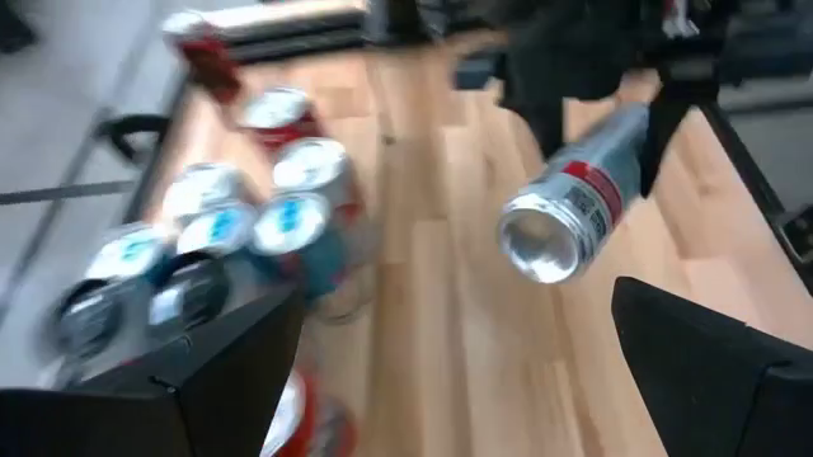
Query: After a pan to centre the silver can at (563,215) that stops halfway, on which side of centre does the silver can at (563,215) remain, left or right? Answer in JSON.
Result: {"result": "right"}
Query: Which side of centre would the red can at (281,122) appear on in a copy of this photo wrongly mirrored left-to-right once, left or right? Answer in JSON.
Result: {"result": "right"}
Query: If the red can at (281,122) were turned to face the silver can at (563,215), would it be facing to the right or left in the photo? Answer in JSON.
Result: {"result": "right"}
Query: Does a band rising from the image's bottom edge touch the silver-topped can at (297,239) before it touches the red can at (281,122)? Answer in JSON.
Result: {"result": "yes"}
